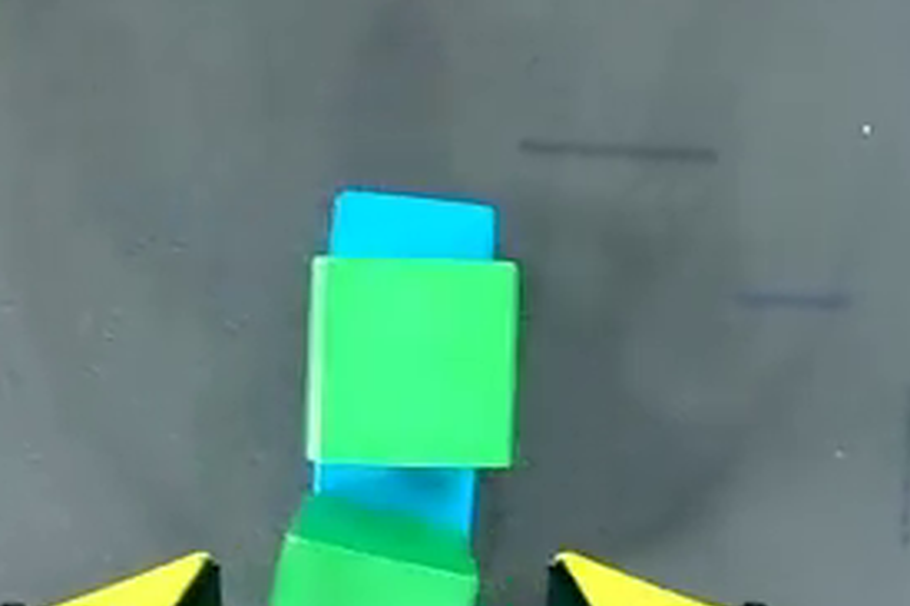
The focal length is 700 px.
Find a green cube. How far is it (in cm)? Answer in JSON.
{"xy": [411, 346], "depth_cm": 10.0}
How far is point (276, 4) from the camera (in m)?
0.162
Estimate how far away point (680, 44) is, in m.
0.163
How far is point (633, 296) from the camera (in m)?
0.160
